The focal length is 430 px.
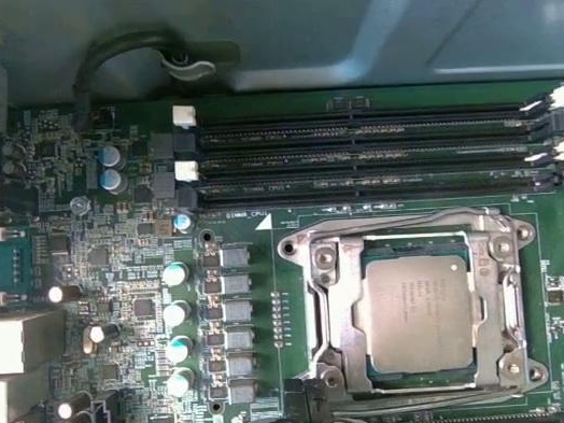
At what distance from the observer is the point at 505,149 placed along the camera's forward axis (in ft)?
0.561

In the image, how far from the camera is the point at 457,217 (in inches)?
6.62

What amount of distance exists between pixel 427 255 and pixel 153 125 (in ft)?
0.391

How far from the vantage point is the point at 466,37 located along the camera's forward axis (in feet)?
0.471

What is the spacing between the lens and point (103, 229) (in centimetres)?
16.7

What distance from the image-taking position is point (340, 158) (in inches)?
6.70

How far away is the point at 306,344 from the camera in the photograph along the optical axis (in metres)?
0.164

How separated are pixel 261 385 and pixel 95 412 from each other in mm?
60

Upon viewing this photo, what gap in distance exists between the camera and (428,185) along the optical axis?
17.0 cm

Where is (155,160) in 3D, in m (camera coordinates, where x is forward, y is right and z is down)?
(0.170, -0.050, -0.020)

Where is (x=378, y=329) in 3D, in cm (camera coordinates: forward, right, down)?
(15.8, 3.6, 4.4)

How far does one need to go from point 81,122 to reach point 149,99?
1.24 inches

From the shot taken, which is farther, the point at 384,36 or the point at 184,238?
the point at 184,238

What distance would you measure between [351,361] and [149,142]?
0.380ft

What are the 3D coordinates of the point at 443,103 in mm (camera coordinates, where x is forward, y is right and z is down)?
(175, 66, -44)

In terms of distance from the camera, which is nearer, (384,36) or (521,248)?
(384,36)

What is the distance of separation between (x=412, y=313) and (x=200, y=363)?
83mm

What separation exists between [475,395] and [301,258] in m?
0.085

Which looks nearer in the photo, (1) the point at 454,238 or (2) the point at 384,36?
(2) the point at 384,36

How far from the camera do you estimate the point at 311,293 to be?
161mm

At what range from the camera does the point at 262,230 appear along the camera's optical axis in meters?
0.168
